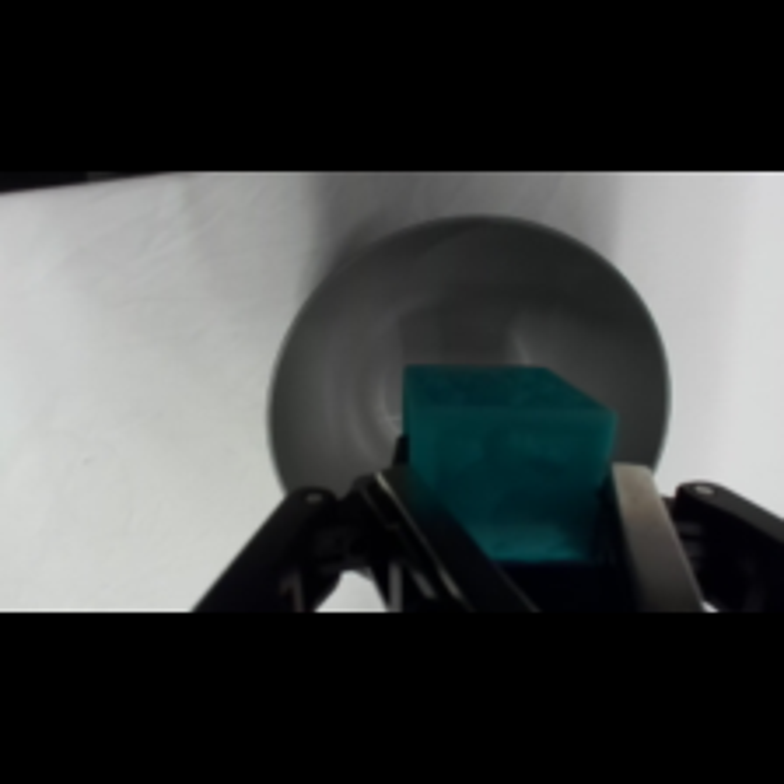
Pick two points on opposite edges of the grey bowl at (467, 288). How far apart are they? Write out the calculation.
Actual size ≈ 16.2 cm
Opposite edges: (279, 365), (655, 335)
Size in the image = √((655 - 279)² + (365 - 335)²) = 377 px
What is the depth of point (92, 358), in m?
0.236
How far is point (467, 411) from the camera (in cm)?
11.0
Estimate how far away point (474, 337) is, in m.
0.234
